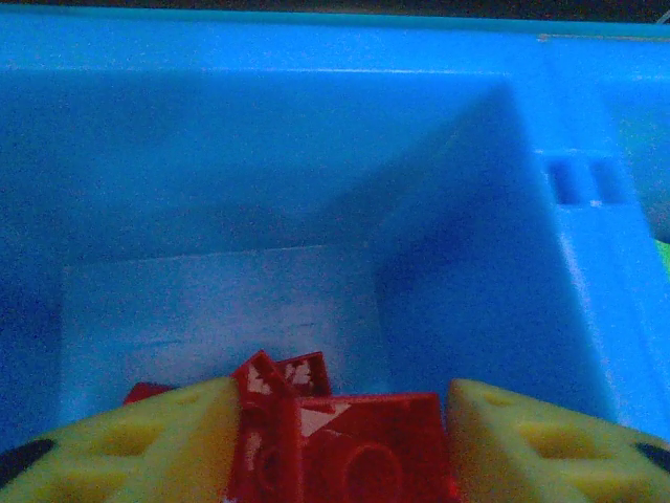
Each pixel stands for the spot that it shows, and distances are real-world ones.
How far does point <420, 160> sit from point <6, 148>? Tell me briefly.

approx 9.8 centimetres

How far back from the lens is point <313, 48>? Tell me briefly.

Maybe 7.8 centimetres.

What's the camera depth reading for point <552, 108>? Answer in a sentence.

It's roughly 8.6 centimetres from the lens.

